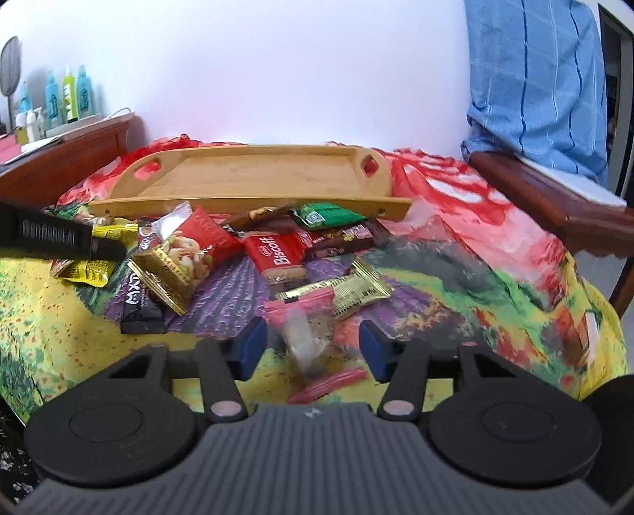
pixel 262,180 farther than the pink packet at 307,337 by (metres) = 0.233
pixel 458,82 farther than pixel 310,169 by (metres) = 0.187
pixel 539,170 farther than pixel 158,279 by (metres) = 0.314
